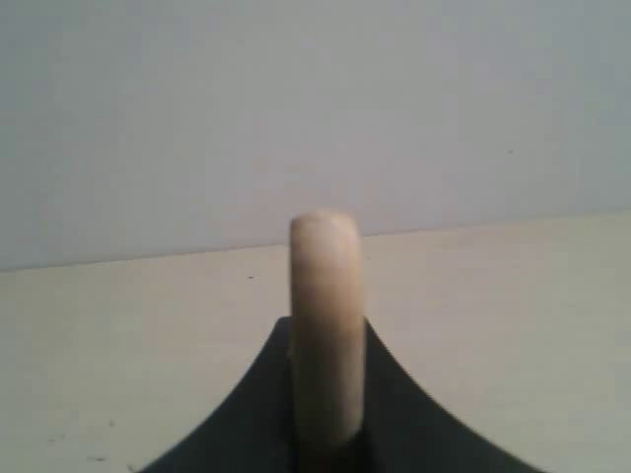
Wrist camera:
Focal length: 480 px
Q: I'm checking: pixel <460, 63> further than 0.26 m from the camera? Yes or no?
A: Yes
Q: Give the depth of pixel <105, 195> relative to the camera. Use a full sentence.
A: Pixel <105, 195> sits 0.487 m from the camera.
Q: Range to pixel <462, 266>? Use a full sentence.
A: The depth of pixel <462, 266> is 0.440 m.
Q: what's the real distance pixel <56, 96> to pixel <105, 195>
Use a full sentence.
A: Pixel <56, 96> and pixel <105, 195> sit about 0.101 m from each other.
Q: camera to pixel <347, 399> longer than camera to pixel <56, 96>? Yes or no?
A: No
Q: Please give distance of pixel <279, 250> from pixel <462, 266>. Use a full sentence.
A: A string stretched from pixel <279, 250> to pixel <462, 266> would measure 0.178 m.
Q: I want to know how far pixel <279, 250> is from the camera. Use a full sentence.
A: Seen from the camera, pixel <279, 250> lies at a depth of 0.494 m.
